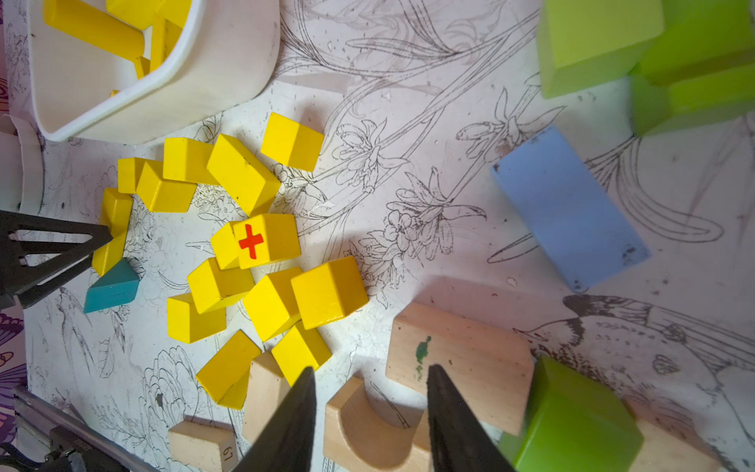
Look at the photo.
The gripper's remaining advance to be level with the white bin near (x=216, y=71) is 0.122 m.
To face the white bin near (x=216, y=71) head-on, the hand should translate 0.096 m to the left and 0.097 m up.
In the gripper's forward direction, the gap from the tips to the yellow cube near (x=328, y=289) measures 0.053 m.
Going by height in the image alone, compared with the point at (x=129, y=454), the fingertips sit higher.
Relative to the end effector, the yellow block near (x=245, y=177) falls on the left.
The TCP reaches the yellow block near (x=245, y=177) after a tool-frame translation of 0.092 m to the left, 0.035 m up and 0.123 m forward.
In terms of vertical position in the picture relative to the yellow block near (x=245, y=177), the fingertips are further down.
